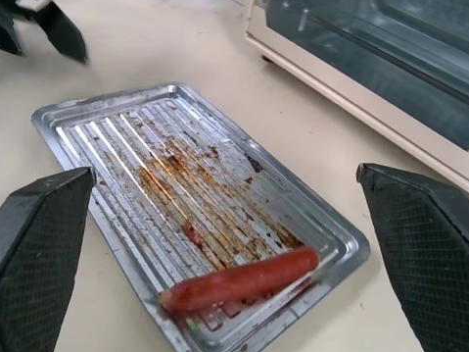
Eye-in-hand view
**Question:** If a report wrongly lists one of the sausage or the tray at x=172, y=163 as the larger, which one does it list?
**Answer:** The sausage.

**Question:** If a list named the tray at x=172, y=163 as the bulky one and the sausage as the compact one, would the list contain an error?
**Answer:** No.

